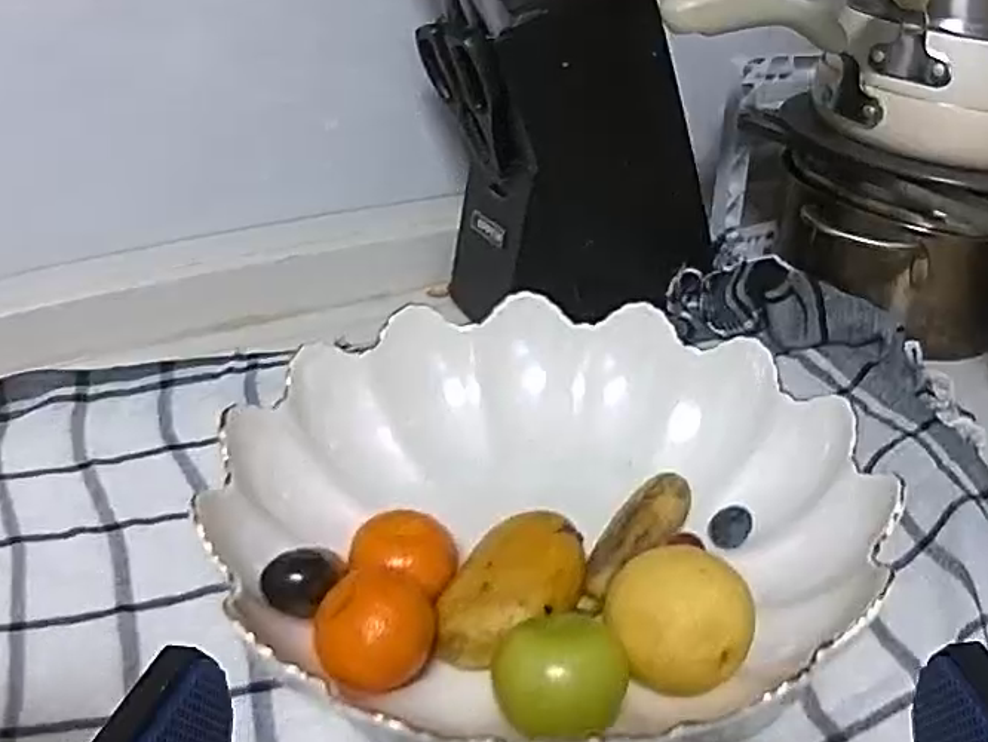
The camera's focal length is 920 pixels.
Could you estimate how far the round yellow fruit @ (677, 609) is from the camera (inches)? 12.6
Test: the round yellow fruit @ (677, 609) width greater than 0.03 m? Yep
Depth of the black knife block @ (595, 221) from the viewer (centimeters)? 55.9
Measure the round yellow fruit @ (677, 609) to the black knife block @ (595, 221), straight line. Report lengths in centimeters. 30.2
